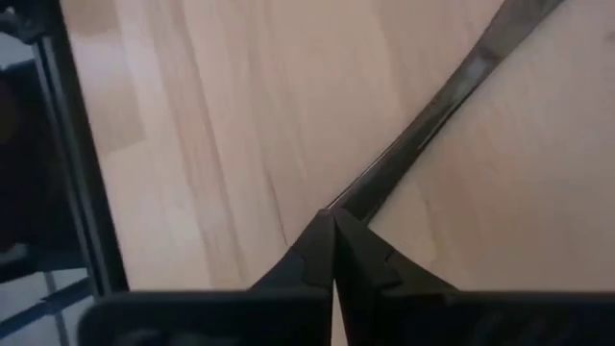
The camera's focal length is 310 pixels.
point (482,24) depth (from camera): 11.4 centimetres
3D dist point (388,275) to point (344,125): 8.4 centimetres
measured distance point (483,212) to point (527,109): 4.0 centimetres
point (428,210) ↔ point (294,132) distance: 6.7 centimetres
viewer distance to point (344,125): 13.5 centimetres
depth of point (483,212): 11.7 centimetres
